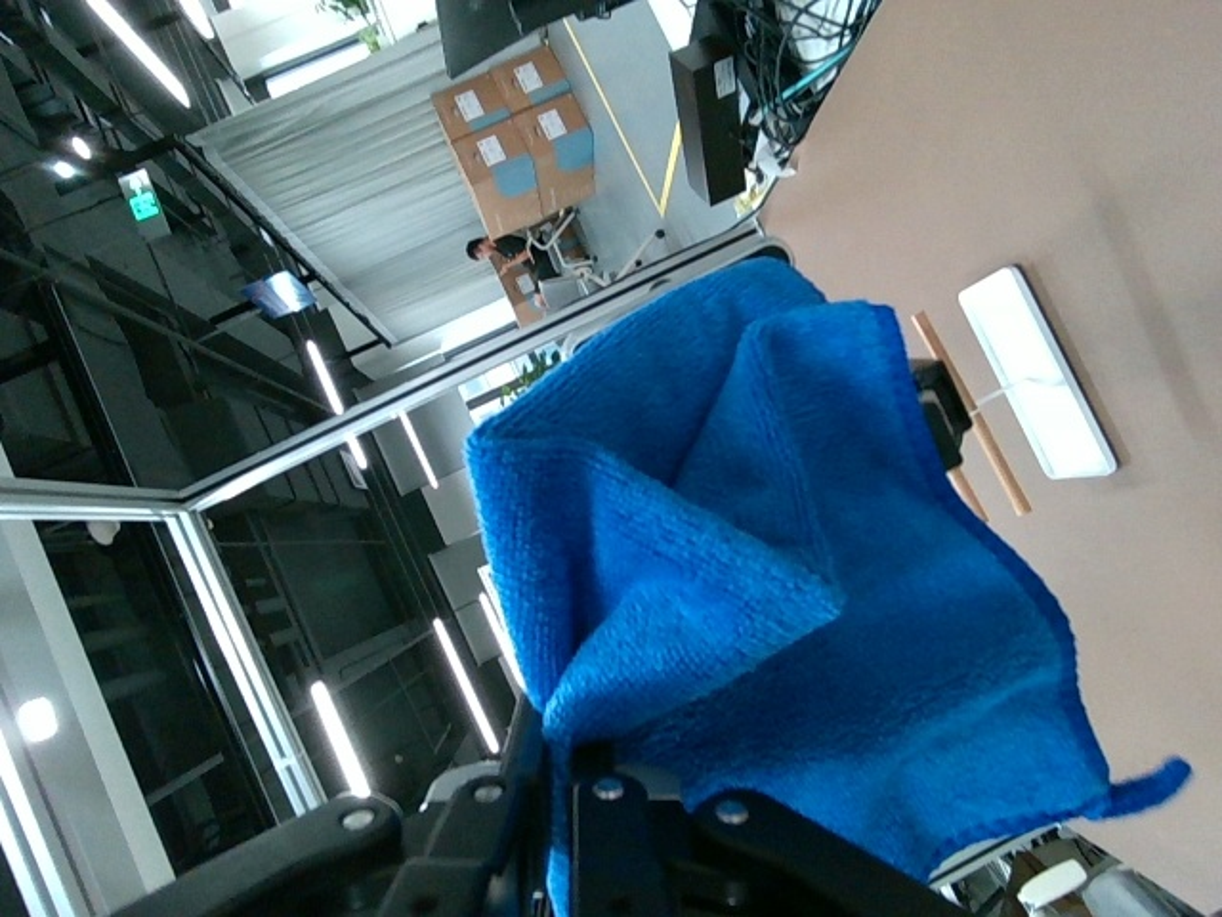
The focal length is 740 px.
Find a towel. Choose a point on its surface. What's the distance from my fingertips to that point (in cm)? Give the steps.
Where the fingertips would meet: at (567, 730), depth ≈ 16.4 cm
Towel: at (757, 597), depth ≈ 12.2 cm
Ahead = object depth - fingertip depth = 12.2 - 16.4 = -4.2 cm
Right of the fingertips ≈ 3.4 cm
Down from the fingertips ≈ -3.7 cm
Straight-line distance = sqrt(ahead^2 + right^2 + down^2) = sqrt((-4.2)^2 + 3.4^2 + (-3.7)^2) = 6.5 cm
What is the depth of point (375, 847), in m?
0.10
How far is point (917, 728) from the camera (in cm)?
14.3
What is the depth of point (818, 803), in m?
0.14
